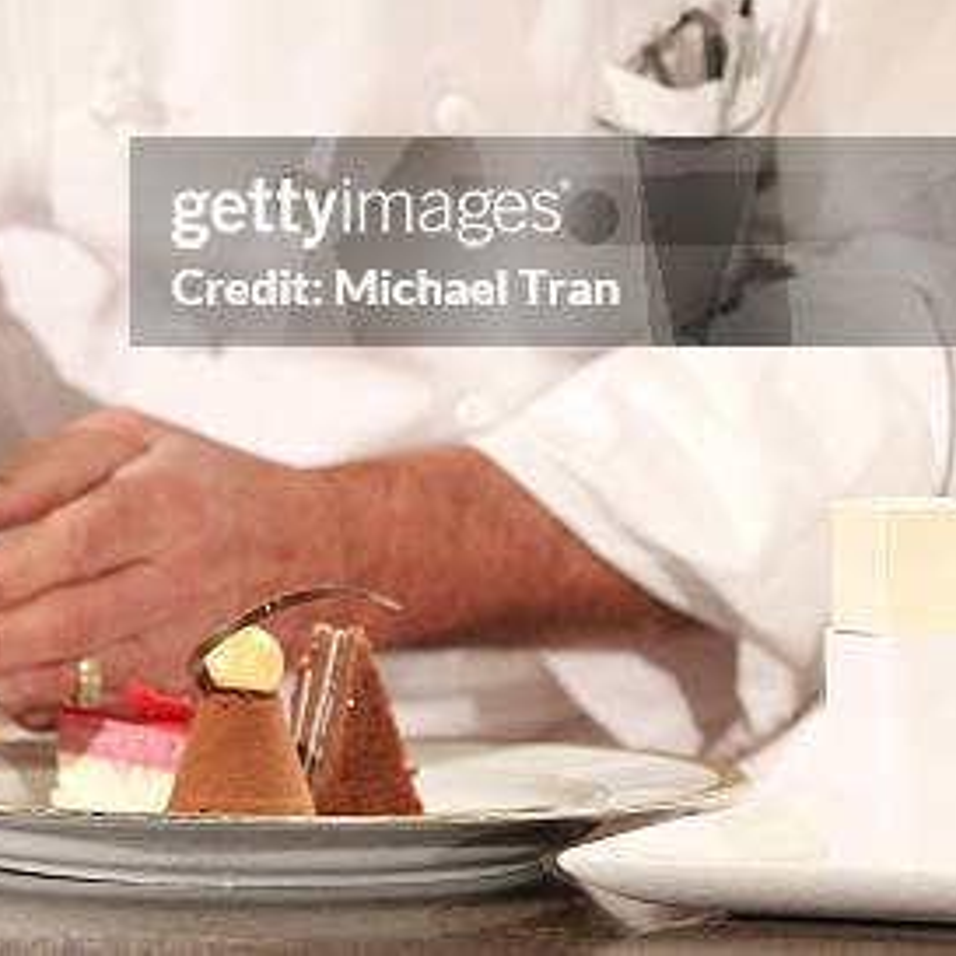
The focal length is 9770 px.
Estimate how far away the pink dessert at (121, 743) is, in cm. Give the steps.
Edge pixels: (56, 752), (183, 752)
Physical span ≈ 3.7 cm
Span in pixels = 183 - 56 = 127 px
Depth = focal length × physical span / span in pixels = 9770 × 3.7 / 127 = 284.6 cm
